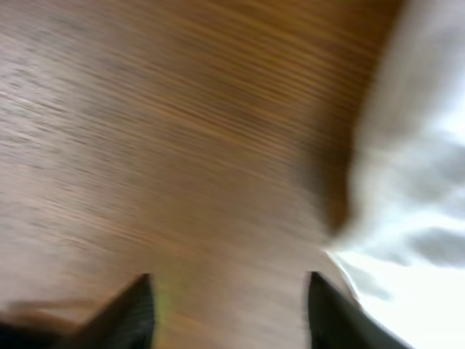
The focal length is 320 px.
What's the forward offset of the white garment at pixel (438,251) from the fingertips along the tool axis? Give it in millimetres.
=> 32 mm
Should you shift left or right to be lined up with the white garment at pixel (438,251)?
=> right
